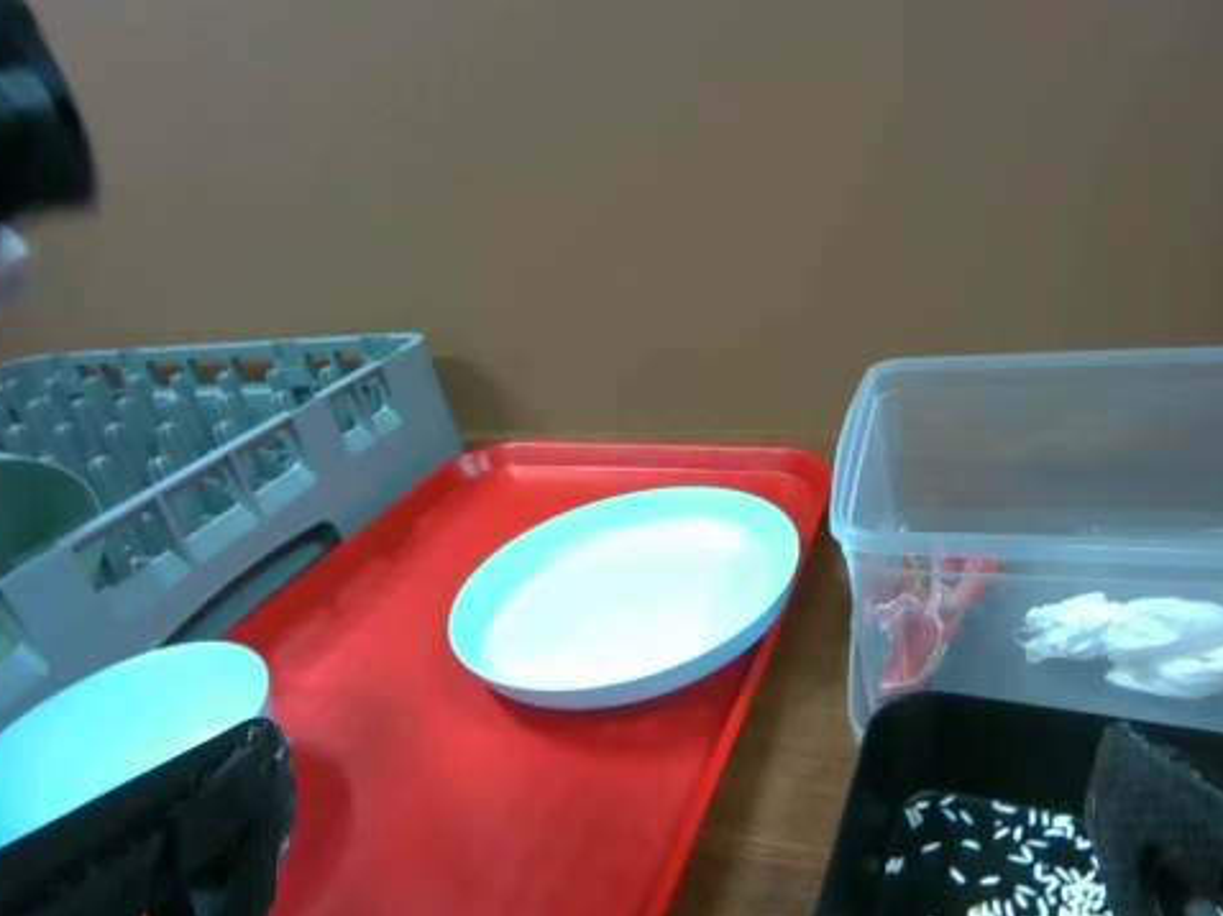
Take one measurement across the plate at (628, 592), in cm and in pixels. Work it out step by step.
Actual size ≈ 18.5 cm
Edge pixels: (451, 647), (799, 552)
Size in the image = √((799 − 451)² + (647 − 552)²) = 361 px
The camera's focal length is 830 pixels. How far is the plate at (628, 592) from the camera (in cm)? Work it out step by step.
Depth = focal length × actual size ÷ size in the image = 830 × 18.5 ÷ 361 = 42.5 cm
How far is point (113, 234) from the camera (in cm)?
73.2
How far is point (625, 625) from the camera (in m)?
0.43
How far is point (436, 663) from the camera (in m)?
0.43
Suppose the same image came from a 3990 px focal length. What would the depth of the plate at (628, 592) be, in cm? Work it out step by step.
Depth = focal length × actual size ÷ size in the image = 3990 × 18.5 ÷ 361 = 204.5 cm
